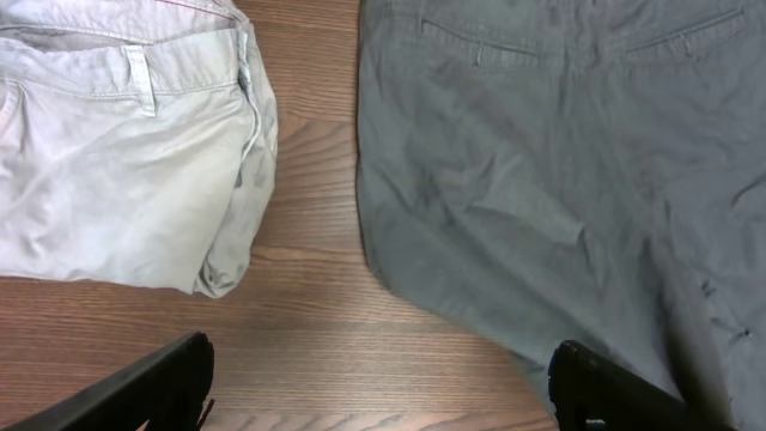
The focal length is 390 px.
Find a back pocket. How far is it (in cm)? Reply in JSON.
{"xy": [685, 43], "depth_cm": 42.8}
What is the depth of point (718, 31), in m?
0.43
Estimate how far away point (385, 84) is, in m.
0.38
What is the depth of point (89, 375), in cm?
34.8
